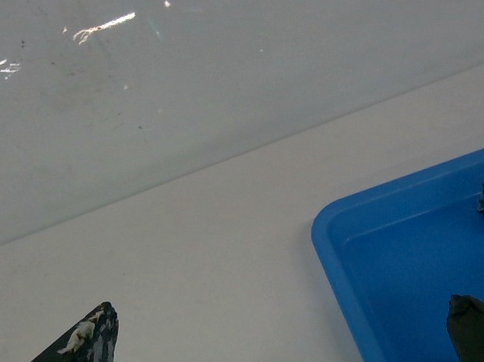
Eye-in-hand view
Is the separation between the blue tray and the tool tip below 40 centimetres?
Yes
